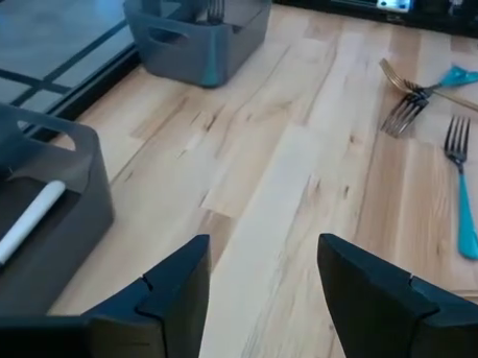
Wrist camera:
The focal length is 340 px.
Would moving the gripper left in the camera's view bring it closer to the white handle?
[A] no [B] yes
[B]
Which half of the picture (right or left) would you mask so that the white handle disappears?
[A] right [B] left
[B]
